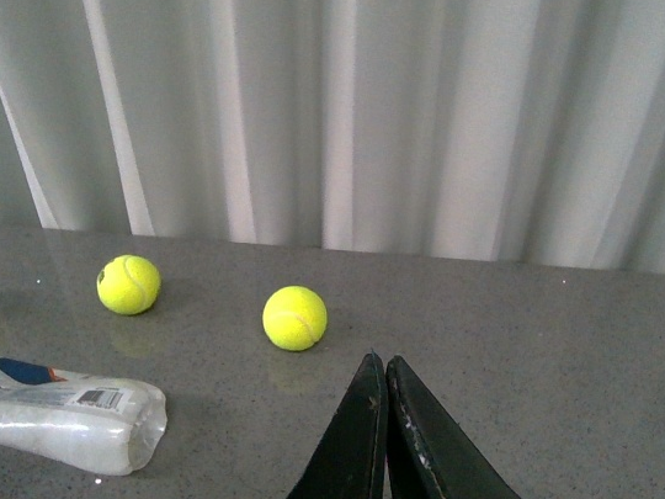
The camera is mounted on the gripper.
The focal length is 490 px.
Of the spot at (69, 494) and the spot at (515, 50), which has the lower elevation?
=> The spot at (69, 494)
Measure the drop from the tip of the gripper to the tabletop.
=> About 28.0 cm
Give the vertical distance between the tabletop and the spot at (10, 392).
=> About 7.9 cm
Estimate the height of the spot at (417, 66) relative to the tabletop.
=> About 25.1 cm
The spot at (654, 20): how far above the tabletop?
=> About 31.2 cm
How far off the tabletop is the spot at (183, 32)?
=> About 28.1 cm
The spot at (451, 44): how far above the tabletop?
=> About 27.7 cm
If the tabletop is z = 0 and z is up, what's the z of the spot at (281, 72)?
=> About 23.9 cm
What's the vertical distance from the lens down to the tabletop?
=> About 35.0 cm
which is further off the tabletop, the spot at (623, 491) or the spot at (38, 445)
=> The spot at (38, 445)
